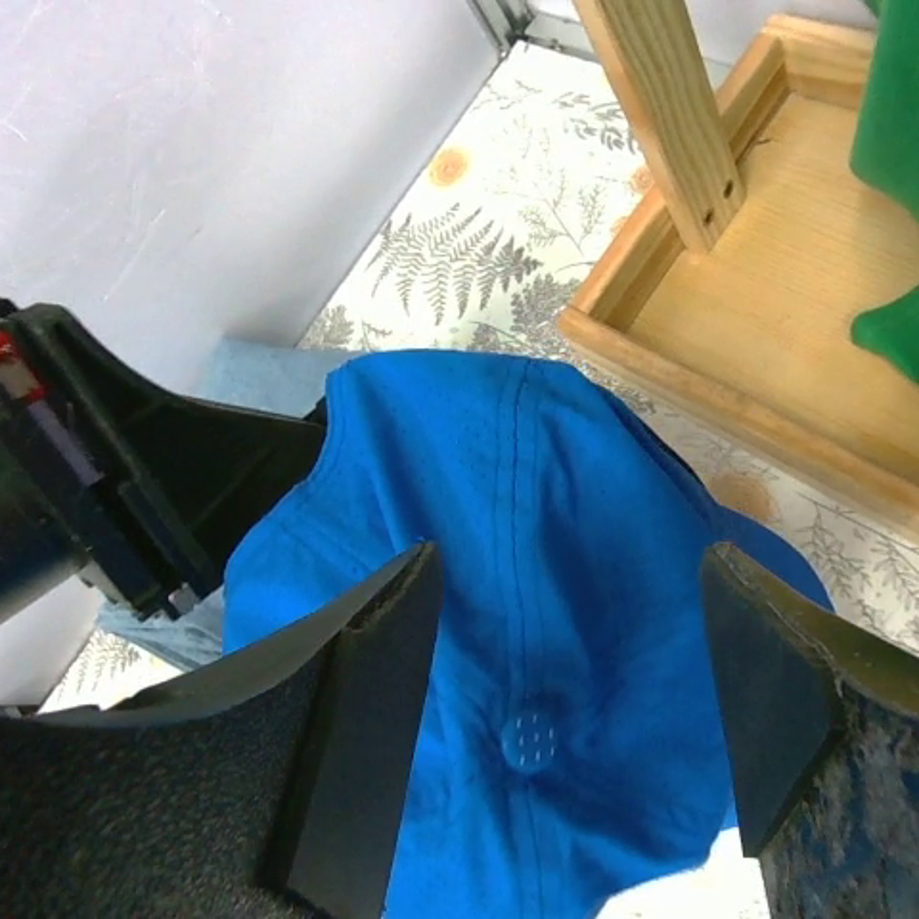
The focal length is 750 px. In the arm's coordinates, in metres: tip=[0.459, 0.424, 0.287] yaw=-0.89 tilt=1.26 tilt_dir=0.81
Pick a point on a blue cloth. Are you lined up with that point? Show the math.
Blue cloth: pixel (569, 784)
Going straight down, the gripper lands at: (651, 609)
Offset right in the image ≈ -0.022 m
Offset up in the image ≈ -0.043 m
Image right, in the arm's axes = (cos(yaw), sin(yaw)) = (cos(-0.89), sin(-0.89)) = (0.629, -0.777)
Image up, in the arm's axes = (-sin(yaw), cos(yaw)) = (0.777, 0.629)
Move = offset right · image right + offset up · image up = -0.022 · (0.629, -0.777) + (-0.043) · (0.777, 0.629) = (-0.047, -0.010) m
New position = tip + move = (0.459, 0.424) + (-0.047, -0.010) = (0.412, 0.414) m
Length of the move = √((-0.047)² + (-0.010)²) = 0.048 m
Lined up (within 0.02 m)? 0.048 ≥ 0.02, so no
